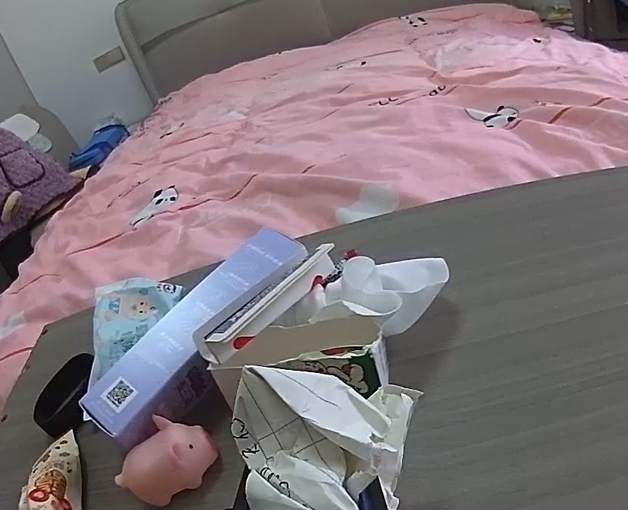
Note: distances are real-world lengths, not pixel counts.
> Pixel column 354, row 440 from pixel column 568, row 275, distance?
7.7 inches
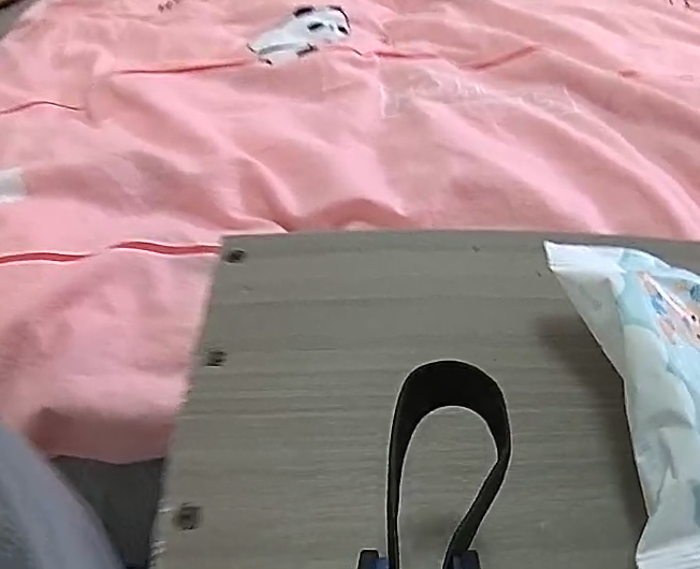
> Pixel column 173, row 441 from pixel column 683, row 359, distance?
5.8 inches
